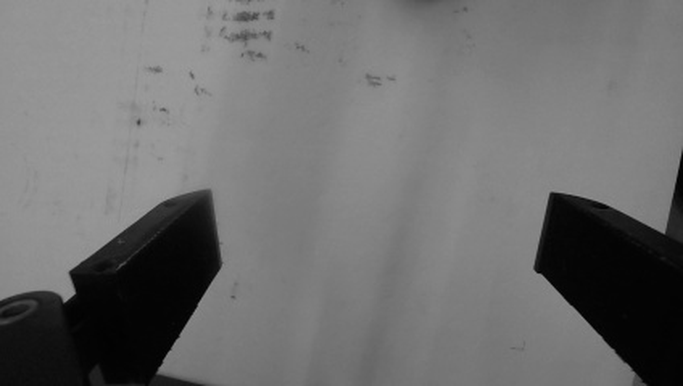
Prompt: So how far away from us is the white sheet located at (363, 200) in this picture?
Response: 7.6 inches

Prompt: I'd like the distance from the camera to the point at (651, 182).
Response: 7.2 inches

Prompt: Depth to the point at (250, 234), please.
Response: 7.9 inches

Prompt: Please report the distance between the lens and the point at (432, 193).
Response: 7.5 inches

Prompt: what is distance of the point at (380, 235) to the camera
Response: 7.6 inches

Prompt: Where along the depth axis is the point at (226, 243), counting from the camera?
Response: 7.9 inches

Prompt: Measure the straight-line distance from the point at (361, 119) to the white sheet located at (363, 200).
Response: 1.7 inches

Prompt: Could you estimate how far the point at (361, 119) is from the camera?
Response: 7.6 inches

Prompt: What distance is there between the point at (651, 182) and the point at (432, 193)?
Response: 4.5 inches

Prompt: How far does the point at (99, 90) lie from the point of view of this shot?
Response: 8.1 inches

